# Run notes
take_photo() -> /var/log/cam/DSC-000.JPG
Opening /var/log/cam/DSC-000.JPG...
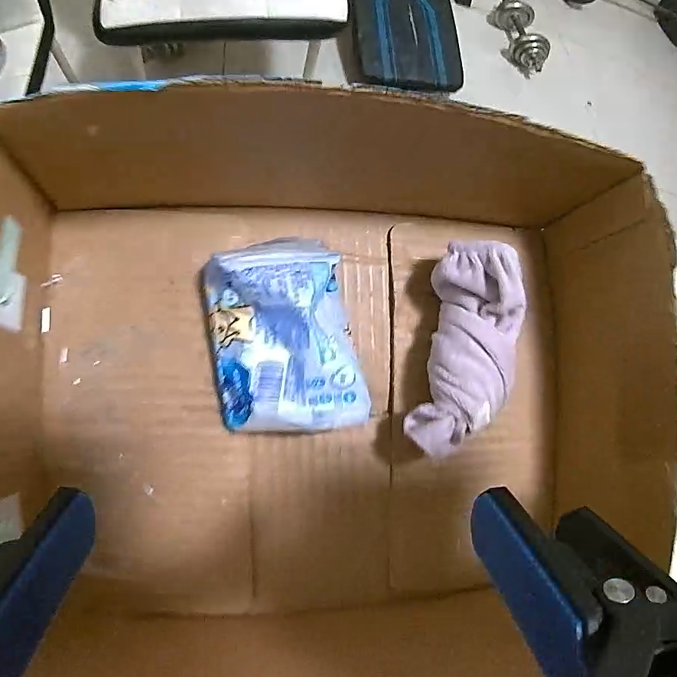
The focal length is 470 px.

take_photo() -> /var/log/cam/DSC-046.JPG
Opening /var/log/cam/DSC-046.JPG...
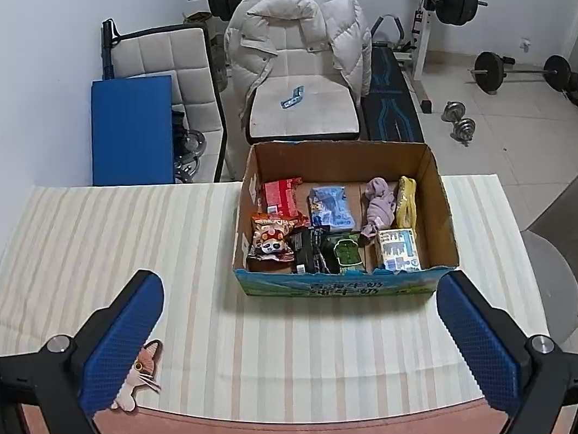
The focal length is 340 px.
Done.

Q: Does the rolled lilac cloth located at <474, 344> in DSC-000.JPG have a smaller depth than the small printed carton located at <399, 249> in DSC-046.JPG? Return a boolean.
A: true
